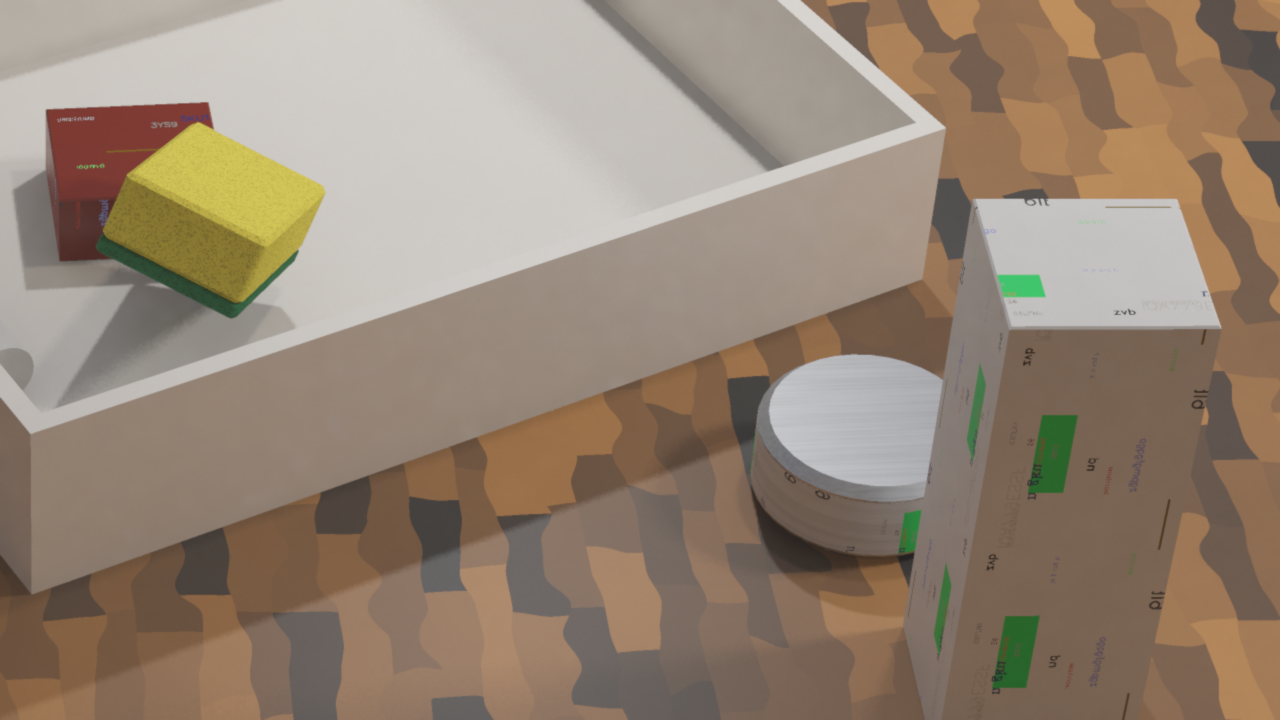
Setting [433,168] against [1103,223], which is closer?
[1103,223]

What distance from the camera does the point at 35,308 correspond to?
166.4 centimetres

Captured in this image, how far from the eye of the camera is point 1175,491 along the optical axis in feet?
4.734

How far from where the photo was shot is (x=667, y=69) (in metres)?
1.826

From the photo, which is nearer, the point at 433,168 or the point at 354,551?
the point at 354,551

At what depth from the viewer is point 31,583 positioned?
153.7 cm

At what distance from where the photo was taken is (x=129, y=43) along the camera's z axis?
5.931 ft

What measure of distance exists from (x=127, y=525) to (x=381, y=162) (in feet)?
0.865

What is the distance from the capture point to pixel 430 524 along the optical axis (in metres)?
1.588

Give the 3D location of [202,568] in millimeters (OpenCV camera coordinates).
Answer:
(-159, 76, 1559)

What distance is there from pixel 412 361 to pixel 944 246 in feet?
0.883

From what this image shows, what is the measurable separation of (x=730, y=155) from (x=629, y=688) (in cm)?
32.6

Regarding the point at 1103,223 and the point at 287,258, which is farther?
the point at 287,258

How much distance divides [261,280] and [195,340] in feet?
0.197

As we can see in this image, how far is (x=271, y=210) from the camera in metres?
1.612

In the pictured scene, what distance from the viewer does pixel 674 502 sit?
1609 mm

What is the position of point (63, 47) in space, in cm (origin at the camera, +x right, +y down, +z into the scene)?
(-24.1, -13.1, 179.7)

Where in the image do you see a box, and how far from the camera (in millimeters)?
(1059, 459), 1428 millimeters
